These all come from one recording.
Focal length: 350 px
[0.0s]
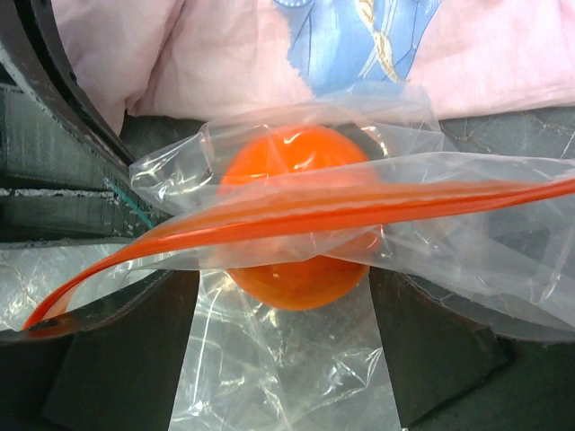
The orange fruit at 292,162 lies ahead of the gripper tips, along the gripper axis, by 24 mm.
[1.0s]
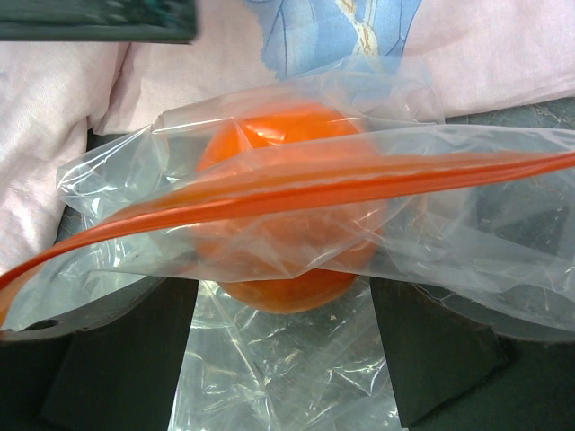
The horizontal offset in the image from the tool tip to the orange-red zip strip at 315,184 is 9 mm right.
